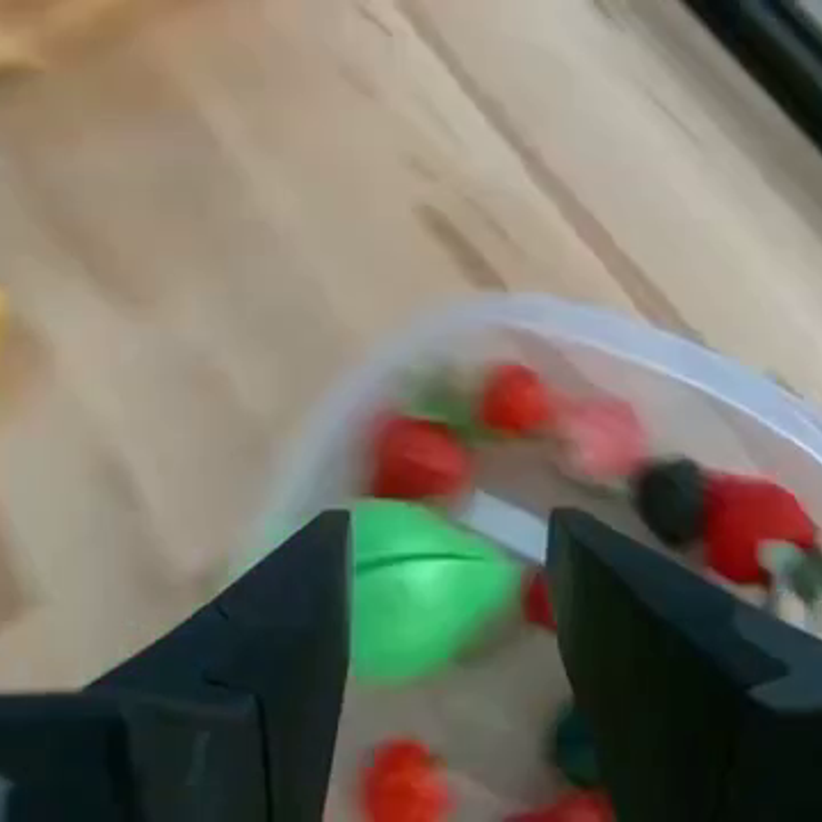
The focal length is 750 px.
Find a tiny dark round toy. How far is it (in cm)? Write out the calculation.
Pixel: (665, 482)
Endpoints: (669, 460), (669, 544)
Span in pixels = 544 - 460 = 84 px
Physical span ≈ 2.5 cm
Distance = focal length * physical span / span in pixels = 750 * 2.5 / 84 = 22.3 cm
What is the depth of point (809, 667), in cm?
6.2
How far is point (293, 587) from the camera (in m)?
0.080
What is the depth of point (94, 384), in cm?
25.8
